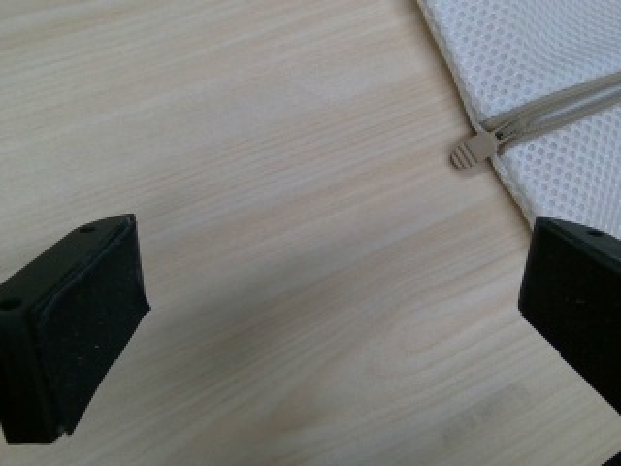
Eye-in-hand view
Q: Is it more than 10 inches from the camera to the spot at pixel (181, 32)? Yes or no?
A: no
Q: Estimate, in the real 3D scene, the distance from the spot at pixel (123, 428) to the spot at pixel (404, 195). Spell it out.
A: five inches
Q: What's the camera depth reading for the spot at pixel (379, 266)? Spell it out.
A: six inches
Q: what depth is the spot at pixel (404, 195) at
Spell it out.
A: six inches
